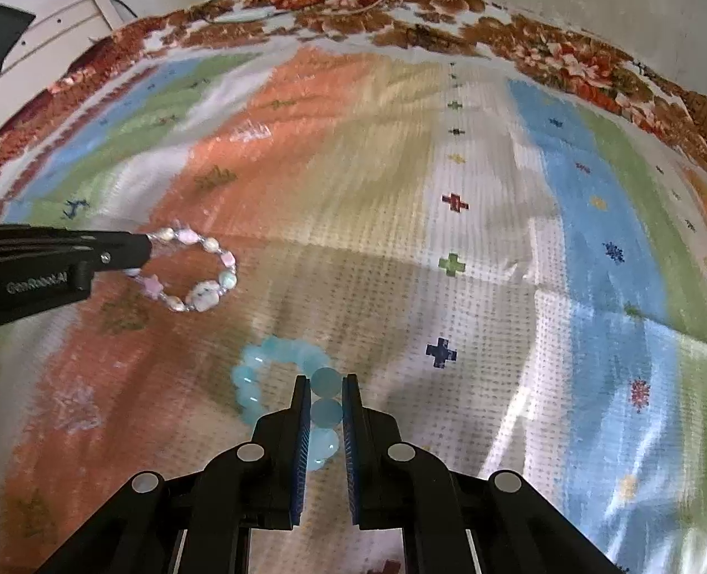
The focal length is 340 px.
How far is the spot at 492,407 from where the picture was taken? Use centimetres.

That's 15 centimetres.

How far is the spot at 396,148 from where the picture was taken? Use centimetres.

That's 28 centimetres.

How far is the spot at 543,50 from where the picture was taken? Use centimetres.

That's 49 centimetres.

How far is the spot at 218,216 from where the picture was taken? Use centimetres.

That's 23 centimetres.

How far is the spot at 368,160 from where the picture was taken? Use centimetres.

That's 26 centimetres.

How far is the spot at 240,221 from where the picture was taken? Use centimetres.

That's 23 centimetres.

